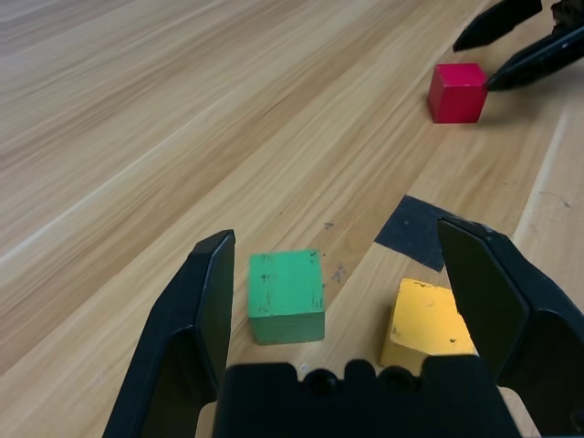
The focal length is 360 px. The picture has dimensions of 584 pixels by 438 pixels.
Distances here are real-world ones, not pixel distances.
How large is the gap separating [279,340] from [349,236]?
89mm

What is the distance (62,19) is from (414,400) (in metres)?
0.624

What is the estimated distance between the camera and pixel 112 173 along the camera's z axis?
0.973 feet

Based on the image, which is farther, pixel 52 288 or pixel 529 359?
pixel 52 288

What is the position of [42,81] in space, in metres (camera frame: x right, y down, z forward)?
(-0.269, -0.149, 0.383)

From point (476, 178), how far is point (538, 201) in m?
0.046

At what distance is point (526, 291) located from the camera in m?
0.079

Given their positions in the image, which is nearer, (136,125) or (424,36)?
(136,125)

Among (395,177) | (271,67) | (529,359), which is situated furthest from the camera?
(271,67)

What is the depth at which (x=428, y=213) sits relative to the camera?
10.46 inches

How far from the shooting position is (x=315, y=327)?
0.196 metres

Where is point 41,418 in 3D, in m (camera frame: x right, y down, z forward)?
(-0.128, 0.101, 0.182)

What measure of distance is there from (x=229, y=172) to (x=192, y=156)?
4.0cm

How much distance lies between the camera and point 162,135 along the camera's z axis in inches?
12.99

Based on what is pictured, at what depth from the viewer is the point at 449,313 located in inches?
7.17

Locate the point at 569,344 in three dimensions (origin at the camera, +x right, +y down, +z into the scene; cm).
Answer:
(5.4, 2.4, 7.0)

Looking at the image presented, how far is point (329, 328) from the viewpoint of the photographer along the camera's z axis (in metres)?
0.214

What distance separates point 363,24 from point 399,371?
49.2 centimetres

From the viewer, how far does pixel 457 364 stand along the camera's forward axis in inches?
2.48

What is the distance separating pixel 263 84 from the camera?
382mm

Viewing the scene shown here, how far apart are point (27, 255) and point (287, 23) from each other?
0.397 meters

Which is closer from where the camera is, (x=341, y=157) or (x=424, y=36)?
(x=341, y=157)

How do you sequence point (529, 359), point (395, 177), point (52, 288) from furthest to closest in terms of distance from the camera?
1. point (395, 177)
2. point (52, 288)
3. point (529, 359)
